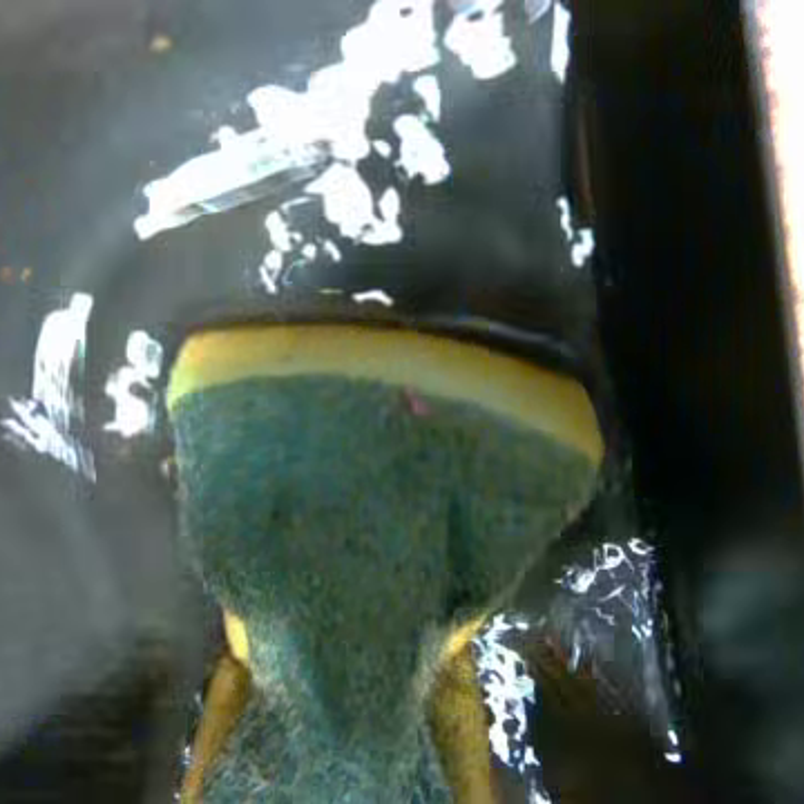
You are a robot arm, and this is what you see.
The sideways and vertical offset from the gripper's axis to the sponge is 0.7 cm to the right and 2.8 cm up.
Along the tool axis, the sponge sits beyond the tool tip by 0.7 cm.
